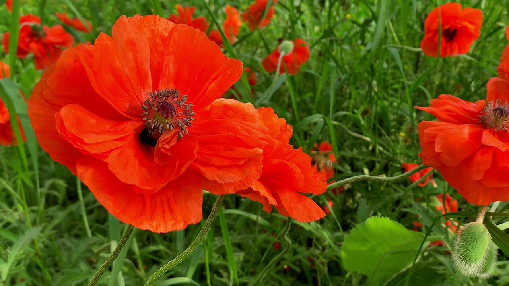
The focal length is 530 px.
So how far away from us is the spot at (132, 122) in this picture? 22.4 cm
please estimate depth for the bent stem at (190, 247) 22.4 cm
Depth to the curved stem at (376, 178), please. 28.4 cm
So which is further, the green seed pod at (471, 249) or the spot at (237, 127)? the green seed pod at (471, 249)
